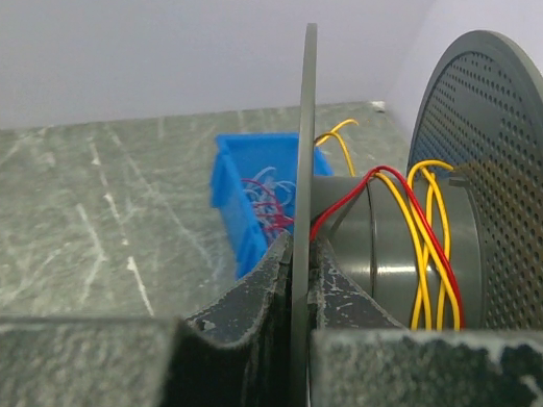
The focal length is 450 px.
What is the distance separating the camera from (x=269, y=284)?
100mm

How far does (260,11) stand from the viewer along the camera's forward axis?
29.15 inches

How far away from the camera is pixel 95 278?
583mm

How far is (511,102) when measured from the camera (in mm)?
129

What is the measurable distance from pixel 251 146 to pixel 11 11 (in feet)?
1.129

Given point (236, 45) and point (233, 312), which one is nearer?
point (233, 312)

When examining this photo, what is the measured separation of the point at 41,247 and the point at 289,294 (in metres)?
0.572

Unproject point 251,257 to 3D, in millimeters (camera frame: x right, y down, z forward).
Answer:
(-23, 66, 563)

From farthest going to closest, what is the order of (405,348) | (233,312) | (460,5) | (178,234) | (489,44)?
1. (460,5)
2. (178,234)
3. (489,44)
4. (233,312)
5. (405,348)

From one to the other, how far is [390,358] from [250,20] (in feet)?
2.559

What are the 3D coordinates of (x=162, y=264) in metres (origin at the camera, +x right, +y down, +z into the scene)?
(-0.142, 0.081, 0.616)

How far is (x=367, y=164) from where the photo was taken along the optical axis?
0.868 m

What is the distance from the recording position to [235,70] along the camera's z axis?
2.656ft

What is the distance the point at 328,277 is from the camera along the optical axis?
104 mm

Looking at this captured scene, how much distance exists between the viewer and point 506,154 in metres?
0.130

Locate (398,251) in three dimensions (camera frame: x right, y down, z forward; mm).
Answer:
(44, 17, 153)

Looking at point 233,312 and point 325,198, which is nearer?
point 233,312

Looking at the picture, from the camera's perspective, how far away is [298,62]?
0.857 metres

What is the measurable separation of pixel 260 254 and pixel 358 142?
459 millimetres

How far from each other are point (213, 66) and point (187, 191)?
0.229 metres

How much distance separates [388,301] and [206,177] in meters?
0.615

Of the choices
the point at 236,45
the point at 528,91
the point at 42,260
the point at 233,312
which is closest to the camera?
the point at 233,312

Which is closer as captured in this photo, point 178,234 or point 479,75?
point 479,75
